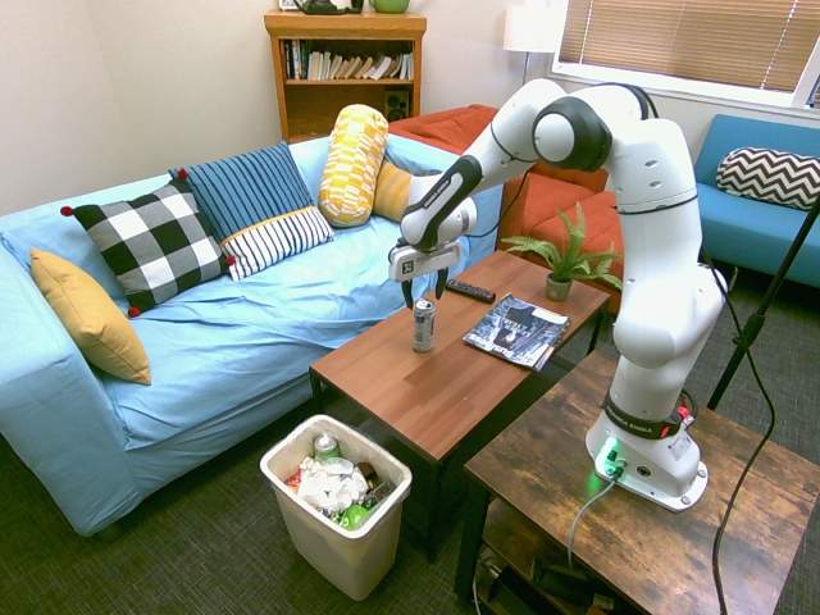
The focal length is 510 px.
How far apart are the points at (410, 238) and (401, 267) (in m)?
0.159
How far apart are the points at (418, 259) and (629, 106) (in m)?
0.590
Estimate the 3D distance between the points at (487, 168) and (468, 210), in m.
0.185
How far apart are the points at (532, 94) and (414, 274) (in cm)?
53.2
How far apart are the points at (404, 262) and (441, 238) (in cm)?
16.4
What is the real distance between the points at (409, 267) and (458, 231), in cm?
18.2
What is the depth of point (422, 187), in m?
1.121
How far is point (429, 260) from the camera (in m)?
1.248
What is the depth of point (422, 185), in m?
1.118
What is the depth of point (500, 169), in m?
0.908
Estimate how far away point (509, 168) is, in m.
0.905
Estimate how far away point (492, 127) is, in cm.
89.7
